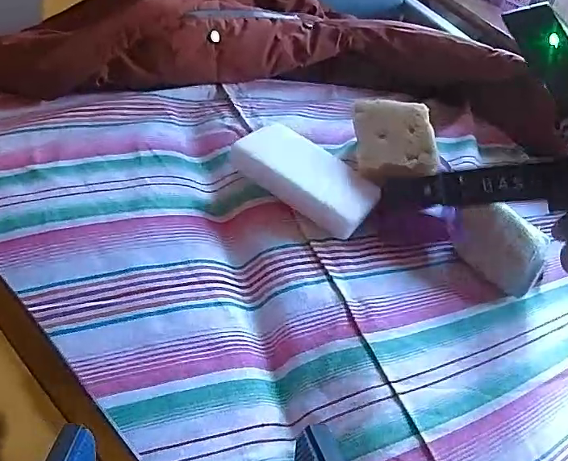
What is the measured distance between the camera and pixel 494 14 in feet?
3.85

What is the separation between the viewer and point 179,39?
378mm

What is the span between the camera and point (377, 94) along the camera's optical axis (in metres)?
0.52

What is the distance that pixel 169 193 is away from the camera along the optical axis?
0.31 m

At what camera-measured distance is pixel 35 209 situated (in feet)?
0.90

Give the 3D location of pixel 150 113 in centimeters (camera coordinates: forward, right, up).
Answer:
(38.0, -10.3, 9.6)

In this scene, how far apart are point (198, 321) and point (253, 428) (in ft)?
0.21

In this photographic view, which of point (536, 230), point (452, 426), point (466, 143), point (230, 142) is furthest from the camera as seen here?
point (466, 143)

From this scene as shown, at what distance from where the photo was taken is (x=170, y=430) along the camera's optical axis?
200 mm

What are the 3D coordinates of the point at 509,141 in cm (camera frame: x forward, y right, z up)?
(54.9, 27.3, 11.3)

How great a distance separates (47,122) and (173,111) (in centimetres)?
10.3

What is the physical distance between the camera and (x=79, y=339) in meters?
0.22

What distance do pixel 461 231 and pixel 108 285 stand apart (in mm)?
237

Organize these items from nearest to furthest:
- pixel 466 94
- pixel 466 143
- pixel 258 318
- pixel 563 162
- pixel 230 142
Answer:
pixel 563 162
pixel 258 318
pixel 230 142
pixel 466 143
pixel 466 94

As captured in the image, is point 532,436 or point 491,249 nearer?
point 532,436

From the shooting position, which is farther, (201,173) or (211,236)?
(201,173)

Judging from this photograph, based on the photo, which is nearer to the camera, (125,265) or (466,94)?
(125,265)

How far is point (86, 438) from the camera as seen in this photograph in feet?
0.34

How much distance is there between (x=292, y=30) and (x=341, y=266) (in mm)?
274

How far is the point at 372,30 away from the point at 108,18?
0.27 metres

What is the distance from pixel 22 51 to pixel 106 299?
22.5 cm

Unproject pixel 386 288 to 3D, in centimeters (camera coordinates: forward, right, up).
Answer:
(30.2, 6.4, -3.4)

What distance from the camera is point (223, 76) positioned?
0.43 m
